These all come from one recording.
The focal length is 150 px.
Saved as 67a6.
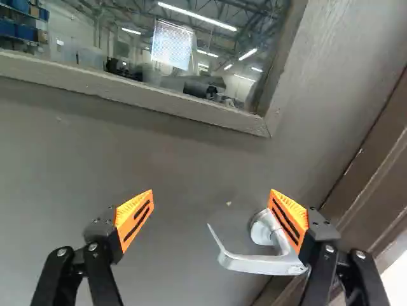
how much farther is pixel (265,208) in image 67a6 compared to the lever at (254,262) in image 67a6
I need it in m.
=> 0.056
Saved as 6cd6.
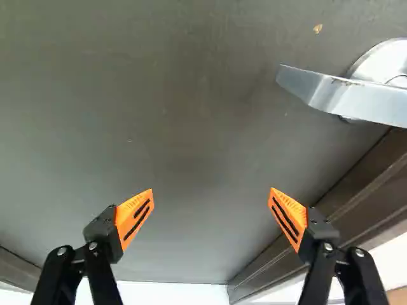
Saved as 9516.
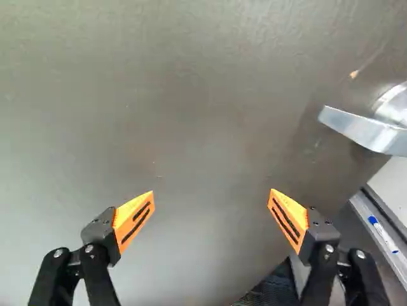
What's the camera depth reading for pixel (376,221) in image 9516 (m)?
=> 0.486
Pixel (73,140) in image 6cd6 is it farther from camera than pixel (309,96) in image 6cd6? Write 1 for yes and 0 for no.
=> 1
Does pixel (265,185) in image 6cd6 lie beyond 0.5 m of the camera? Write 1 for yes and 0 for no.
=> 0
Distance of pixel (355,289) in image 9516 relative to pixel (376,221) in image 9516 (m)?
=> 0.619
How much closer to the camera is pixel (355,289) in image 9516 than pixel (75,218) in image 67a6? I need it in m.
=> 0.129
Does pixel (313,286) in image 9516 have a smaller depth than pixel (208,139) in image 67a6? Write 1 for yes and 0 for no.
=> 1
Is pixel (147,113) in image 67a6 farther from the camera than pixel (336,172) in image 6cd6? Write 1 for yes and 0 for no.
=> 0
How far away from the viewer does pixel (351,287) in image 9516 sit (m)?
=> 0.095
